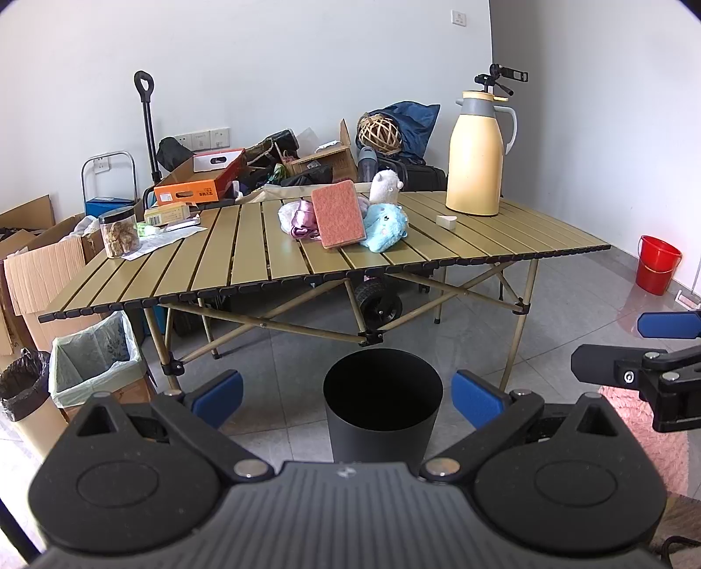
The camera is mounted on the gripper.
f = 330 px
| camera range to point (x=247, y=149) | 128 cm |
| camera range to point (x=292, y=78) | 124 cm |
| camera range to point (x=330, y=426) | 55 cm |
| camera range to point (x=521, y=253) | 54 cm |
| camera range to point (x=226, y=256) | 54 cm |
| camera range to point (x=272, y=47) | 114 cm |
